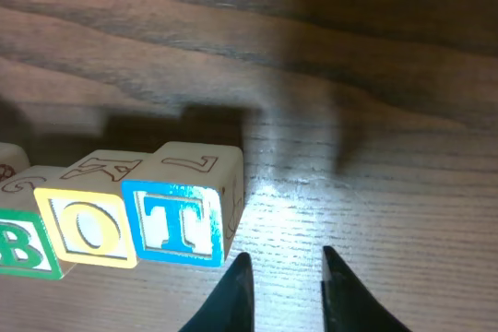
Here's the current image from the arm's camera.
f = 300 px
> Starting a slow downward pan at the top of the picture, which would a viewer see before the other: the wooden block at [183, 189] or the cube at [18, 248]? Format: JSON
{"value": "the wooden block"}
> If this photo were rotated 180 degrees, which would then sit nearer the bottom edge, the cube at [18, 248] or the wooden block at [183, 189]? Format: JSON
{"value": "the wooden block"}
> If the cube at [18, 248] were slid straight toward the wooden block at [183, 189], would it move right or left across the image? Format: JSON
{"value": "right"}
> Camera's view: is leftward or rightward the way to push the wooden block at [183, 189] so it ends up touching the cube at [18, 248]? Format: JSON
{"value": "leftward"}
